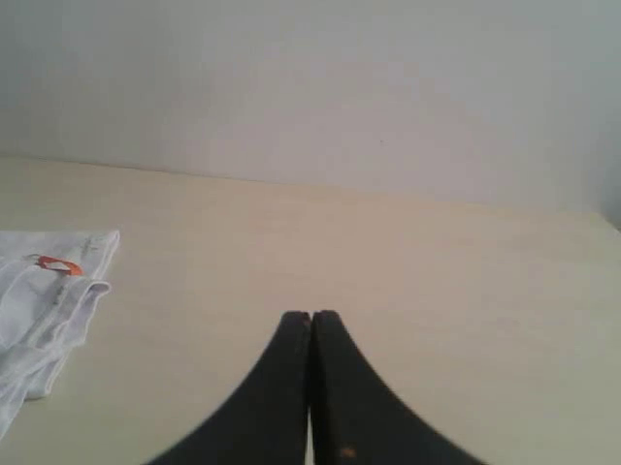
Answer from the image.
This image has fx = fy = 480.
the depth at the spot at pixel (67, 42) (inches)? 22.3
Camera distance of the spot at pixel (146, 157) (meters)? 0.655
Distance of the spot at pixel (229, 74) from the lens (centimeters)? 58.0
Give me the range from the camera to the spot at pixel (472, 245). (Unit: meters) 0.565
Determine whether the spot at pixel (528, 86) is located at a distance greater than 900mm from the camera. No.
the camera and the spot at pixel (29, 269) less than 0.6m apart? Yes.
